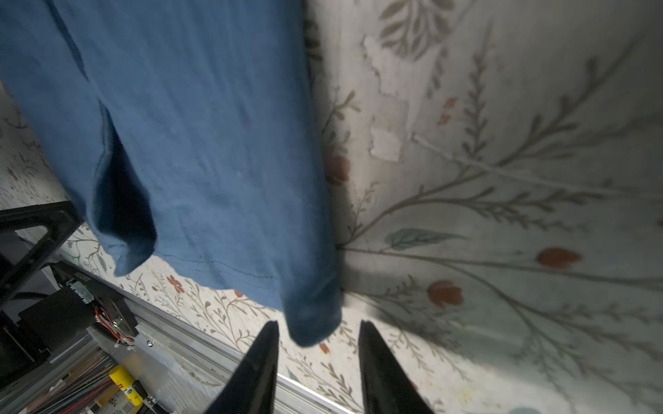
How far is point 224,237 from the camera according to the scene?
11.1 cm

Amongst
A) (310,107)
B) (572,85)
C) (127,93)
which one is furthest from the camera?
(127,93)

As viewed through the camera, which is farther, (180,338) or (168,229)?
(180,338)

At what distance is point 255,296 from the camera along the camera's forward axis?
118 millimetres

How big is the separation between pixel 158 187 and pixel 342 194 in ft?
0.311

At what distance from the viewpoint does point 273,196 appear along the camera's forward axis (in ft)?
0.265

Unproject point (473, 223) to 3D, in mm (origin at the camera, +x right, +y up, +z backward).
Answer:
(44, -6, -67)

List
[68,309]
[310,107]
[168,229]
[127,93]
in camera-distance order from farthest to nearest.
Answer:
[68,309] > [168,229] > [127,93] > [310,107]

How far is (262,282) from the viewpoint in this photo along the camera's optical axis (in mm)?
111

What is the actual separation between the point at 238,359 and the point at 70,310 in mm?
284

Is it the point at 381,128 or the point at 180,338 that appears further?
the point at 180,338

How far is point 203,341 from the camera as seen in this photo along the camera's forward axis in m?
0.217

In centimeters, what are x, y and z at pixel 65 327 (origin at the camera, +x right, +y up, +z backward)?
(-32.9, -15.3, -30.0)

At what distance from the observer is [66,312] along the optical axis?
0.997 feet

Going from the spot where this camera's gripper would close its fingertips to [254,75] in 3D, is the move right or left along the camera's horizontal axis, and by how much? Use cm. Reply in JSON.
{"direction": "left", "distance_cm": 1.8}

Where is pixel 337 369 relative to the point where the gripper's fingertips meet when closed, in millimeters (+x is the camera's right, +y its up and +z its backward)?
(11, -39, -38)

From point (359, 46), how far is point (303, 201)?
0.045 m

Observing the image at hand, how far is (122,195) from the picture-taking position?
0.427ft

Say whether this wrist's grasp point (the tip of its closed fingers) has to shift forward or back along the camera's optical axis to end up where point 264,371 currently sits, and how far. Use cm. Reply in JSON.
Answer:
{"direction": "back", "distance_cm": 2.3}

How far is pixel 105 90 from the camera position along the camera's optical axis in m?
0.099

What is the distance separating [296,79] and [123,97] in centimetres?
8.2

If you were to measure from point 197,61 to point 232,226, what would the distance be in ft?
0.200

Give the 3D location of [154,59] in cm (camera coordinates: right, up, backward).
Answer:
(-5.9, 4.7, -8.2)

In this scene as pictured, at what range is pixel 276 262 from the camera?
0.329ft

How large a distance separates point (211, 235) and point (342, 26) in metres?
0.099

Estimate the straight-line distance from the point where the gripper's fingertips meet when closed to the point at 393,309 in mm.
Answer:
32

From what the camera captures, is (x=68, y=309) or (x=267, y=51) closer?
(x=267, y=51)
